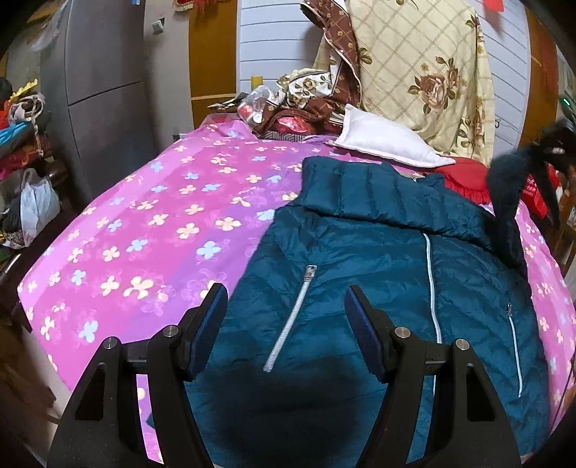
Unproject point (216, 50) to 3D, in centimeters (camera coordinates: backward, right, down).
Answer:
(-90.3, -40.0, -107.1)

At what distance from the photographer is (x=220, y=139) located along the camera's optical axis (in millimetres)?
751

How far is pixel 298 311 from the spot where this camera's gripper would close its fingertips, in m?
0.12

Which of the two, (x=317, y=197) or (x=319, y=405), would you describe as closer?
(x=319, y=405)

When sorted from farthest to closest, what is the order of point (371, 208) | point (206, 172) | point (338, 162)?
point (206, 172) > point (338, 162) > point (371, 208)

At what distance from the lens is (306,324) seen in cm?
22.3

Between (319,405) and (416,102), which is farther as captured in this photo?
(416,102)

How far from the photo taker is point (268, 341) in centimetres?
20.7

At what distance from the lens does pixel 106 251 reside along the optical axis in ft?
1.02

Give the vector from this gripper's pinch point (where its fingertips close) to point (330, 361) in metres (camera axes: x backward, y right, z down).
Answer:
(-0.055, 0.044, 0.087)

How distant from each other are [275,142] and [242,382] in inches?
29.57

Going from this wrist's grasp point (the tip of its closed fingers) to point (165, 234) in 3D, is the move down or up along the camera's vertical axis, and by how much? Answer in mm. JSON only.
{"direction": "up", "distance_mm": 37}

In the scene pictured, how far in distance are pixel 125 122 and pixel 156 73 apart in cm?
52.0

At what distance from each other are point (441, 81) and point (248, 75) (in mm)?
1011

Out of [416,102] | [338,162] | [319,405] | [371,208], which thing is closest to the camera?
[319,405]

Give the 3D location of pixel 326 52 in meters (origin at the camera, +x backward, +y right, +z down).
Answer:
(-0.750, 0.190, -0.843)

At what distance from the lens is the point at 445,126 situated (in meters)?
0.77

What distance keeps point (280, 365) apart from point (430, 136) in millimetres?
1158

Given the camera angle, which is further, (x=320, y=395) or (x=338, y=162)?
(x=338, y=162)

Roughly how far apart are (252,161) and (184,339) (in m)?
0.58

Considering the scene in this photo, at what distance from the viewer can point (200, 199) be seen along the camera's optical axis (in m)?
0.44

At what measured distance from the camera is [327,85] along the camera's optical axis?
825mm

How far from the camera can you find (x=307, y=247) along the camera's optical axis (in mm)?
306

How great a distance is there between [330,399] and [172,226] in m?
0.37

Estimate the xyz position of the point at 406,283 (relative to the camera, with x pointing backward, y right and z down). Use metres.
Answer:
(-0.256, 0.159, 0.063)

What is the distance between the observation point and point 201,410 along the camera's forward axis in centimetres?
14.0

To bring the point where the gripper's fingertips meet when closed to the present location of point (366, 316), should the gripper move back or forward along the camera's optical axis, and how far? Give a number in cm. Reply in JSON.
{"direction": "back", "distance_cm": 4.5}
